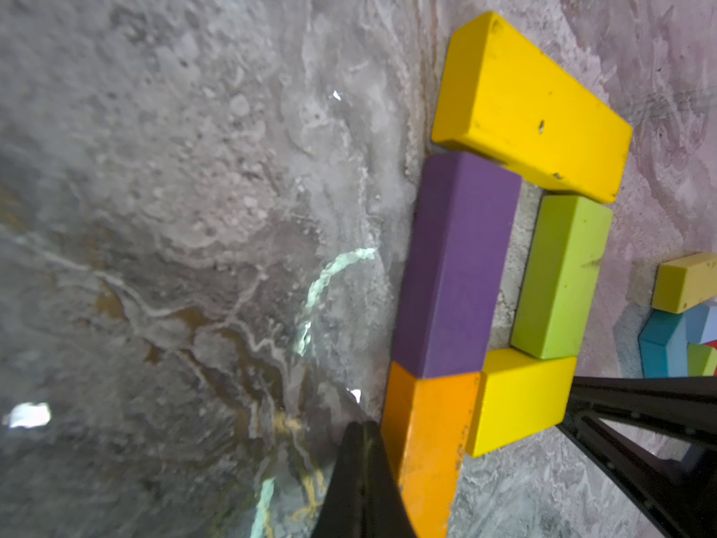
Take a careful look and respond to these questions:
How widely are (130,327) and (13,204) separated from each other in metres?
0.027

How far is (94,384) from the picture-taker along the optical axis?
6.2 cm

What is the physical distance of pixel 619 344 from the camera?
19.1 cm

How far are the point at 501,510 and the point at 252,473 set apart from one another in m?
0.139

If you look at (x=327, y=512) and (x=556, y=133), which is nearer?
(x=327, y=512)

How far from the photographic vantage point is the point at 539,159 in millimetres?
94

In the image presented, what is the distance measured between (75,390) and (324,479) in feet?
0.229

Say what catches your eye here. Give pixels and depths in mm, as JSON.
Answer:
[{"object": "orange block", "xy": [429, 438], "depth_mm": 96}, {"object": "purple block", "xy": [456, 265], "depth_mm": 85}]

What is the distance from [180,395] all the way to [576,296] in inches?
5.56

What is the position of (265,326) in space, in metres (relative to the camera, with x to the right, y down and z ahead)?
(-0.023, 0.014, 0.077)

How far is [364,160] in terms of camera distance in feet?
0.269

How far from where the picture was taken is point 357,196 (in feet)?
0.272

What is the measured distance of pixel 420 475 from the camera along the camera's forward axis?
9.7 centimetres

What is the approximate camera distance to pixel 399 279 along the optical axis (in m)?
0.096

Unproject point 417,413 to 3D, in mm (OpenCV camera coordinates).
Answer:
(18, 40, 91)

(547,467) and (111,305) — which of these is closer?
(111,305)

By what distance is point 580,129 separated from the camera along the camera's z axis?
10.2cm
